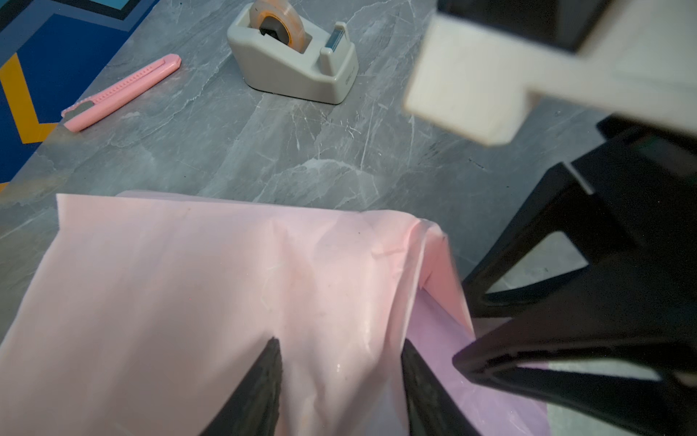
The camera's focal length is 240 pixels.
Sweeping your eyes across this photo in one direction, from which side, right or left, should you start so that the beige tape dispenser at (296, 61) is seen before the pink cutter?

right

Which way should the wrist shift in the image, left or right, to go from hovering above the pink cutter to hovering above the beige tape dispenser?

right

